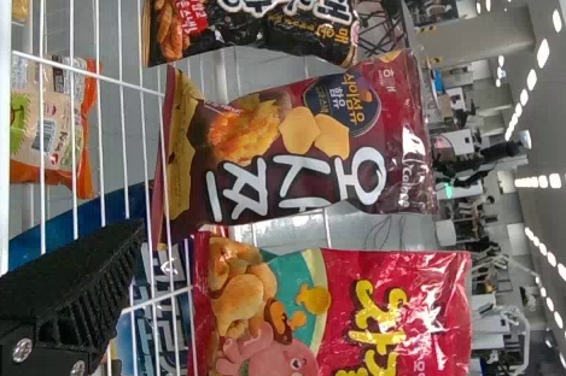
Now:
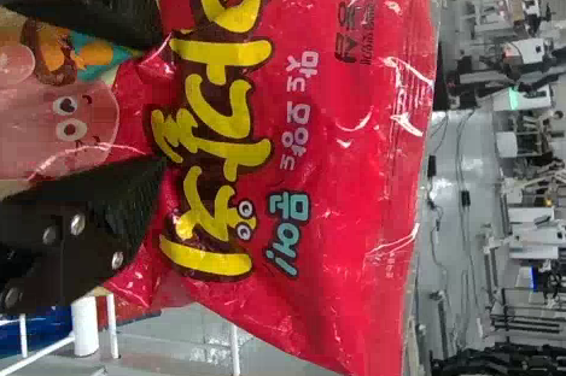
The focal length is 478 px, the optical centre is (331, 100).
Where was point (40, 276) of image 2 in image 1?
out of view
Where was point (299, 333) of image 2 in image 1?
out of view
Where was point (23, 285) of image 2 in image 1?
out of view
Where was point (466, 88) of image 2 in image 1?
hidden
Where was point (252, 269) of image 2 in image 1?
out of view
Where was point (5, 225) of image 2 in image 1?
on the gripper
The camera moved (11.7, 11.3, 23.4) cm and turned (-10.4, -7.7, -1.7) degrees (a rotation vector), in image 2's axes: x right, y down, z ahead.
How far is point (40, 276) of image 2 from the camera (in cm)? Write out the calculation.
In image 1: out of view, so can't triangulate
Depth ≈ 11.4 cm
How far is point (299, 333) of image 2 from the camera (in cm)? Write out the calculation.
In image 1: out of view, so can't triangulate
Depth ≈ 16.9 cm
